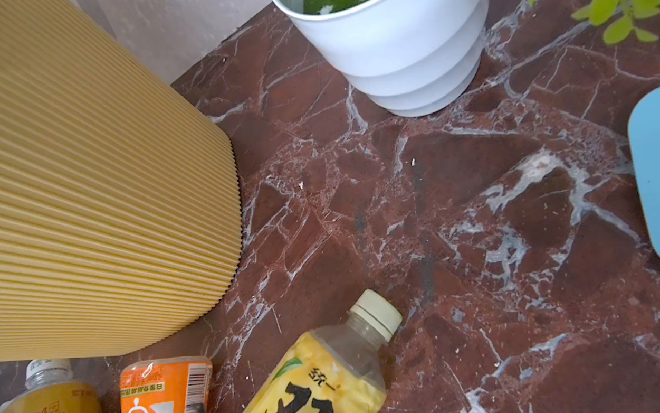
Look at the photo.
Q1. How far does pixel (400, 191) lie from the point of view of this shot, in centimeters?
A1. 26.3cm.

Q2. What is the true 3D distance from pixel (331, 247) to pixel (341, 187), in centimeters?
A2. 4.7cm.

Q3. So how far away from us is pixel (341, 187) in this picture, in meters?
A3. 0.293m.

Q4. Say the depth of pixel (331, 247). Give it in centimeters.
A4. 27.9cm.

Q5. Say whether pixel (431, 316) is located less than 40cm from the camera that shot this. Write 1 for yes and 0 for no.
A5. 1

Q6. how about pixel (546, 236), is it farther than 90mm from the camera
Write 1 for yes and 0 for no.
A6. 1

